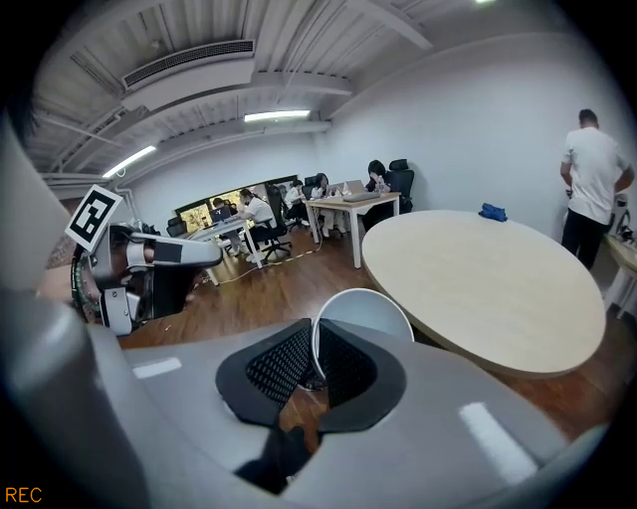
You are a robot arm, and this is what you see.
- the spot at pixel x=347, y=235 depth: 2.52 m
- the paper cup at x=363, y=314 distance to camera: 0.13 m
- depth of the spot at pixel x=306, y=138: 3.37 m
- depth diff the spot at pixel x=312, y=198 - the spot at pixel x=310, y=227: -1.17 m
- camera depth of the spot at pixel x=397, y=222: 0.68 m
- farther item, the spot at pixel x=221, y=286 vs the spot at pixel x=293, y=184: the spot at pixel x=293, y=184
